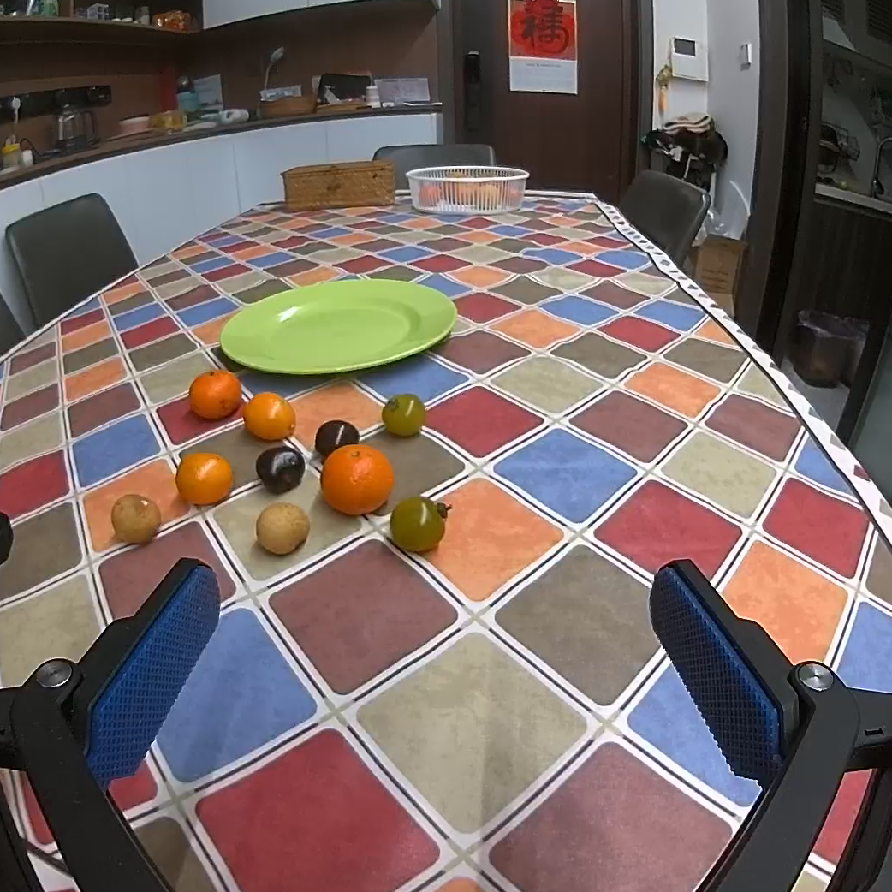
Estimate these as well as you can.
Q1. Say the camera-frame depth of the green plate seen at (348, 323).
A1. 50.8 cm.

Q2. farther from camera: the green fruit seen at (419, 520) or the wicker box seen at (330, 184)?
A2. The wicker box.

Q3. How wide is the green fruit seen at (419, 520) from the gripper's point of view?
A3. 2.7 cm.

